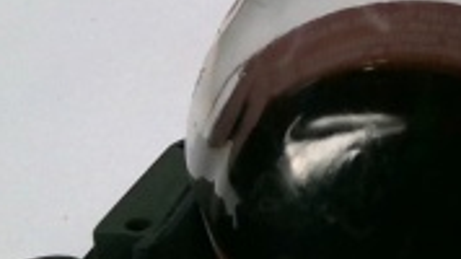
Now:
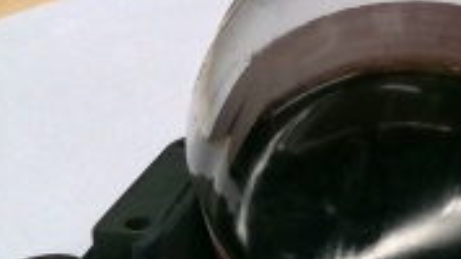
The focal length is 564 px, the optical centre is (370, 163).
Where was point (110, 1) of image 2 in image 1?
out of view
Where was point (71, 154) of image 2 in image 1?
out of view
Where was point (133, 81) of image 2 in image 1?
out of view
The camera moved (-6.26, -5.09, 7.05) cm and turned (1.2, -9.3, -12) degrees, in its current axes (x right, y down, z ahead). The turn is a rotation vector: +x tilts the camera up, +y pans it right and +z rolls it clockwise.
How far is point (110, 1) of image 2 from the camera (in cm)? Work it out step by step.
Same point in image 1: out of view, so can't triangulate
Estimated depth ≈ 26.1 cm
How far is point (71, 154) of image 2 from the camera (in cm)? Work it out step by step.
Same point in image 1: out of view, so can't triangulate
Estimated depth ≈ 20.8 cm
